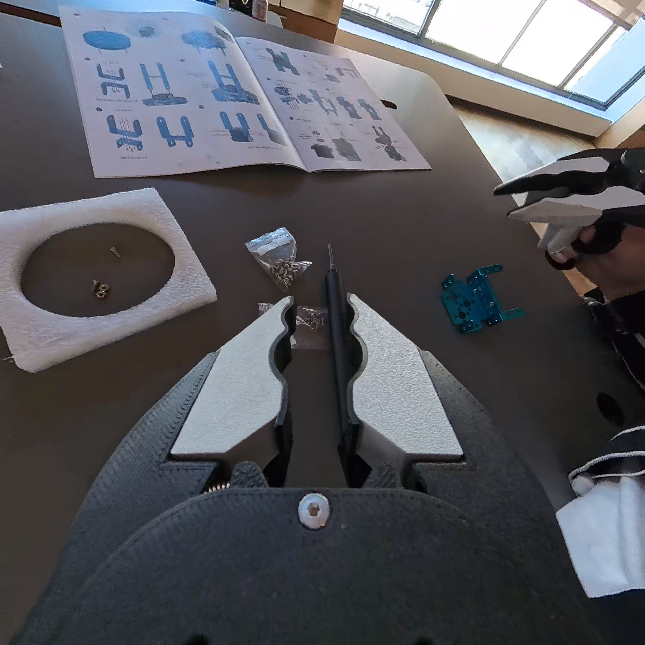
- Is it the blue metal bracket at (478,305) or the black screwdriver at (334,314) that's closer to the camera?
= black screwdriver
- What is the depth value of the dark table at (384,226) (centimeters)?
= 31.7
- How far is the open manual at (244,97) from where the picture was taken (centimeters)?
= 32.2
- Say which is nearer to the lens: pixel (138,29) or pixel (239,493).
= pixel (239,493)
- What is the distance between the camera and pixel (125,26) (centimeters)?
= 32.8
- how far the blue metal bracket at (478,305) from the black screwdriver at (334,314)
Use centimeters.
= 16.3
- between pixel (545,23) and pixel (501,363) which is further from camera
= pixel (545,23)
